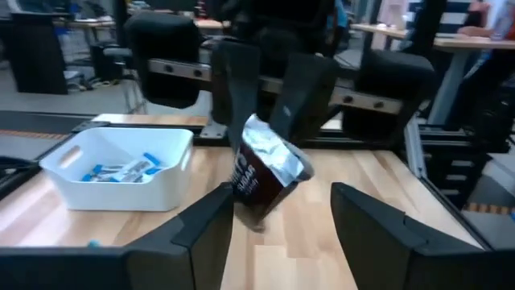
### My camera shows the wrapper; should I move up or down in this frame to point straight at it?
up

### The wrapper, left or right of the fingertips, and how much?
left 0.6 centimetres

